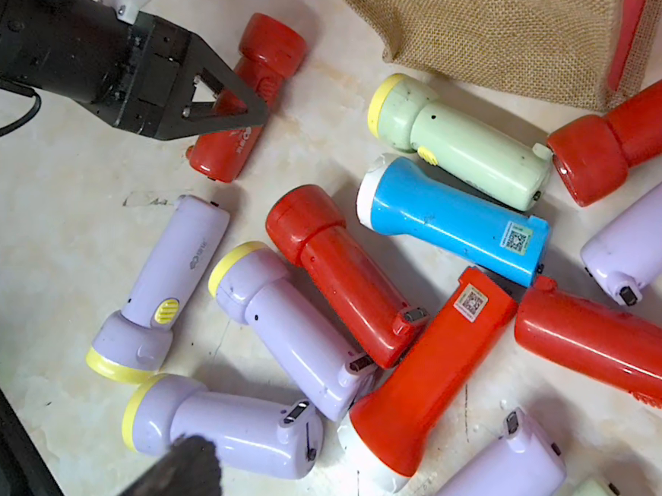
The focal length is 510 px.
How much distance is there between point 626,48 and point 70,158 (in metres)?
0.487

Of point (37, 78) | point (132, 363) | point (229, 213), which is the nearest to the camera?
point (37, 78)

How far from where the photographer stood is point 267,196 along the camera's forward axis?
416mm

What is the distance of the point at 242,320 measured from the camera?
0.367 metres

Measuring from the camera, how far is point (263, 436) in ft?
1.105

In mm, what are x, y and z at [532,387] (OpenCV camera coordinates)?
(117, 76, 290)

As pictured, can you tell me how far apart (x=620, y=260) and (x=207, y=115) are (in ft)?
0.953

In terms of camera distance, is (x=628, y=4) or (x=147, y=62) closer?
(x=628, y=4)

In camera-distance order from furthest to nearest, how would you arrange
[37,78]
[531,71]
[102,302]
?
1. [102,302]
2. [37,78]
3. [531,71]

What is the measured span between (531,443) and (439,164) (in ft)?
0.519

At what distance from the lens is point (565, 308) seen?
0.256 metres

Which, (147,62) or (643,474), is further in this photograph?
(147,62)

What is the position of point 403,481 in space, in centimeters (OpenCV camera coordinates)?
(4.2, 11.4, 29.0)

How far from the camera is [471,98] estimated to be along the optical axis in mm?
340

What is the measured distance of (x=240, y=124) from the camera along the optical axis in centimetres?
39.6

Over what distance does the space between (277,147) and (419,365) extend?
0.205 metres

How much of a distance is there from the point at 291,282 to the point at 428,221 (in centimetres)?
12.2

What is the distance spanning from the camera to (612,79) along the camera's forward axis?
27.0 centimetres

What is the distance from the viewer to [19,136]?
0.581 metres

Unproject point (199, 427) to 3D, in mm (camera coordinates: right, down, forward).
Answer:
(-72, 98, 360)

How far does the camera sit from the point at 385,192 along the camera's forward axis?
31.1 centimetres
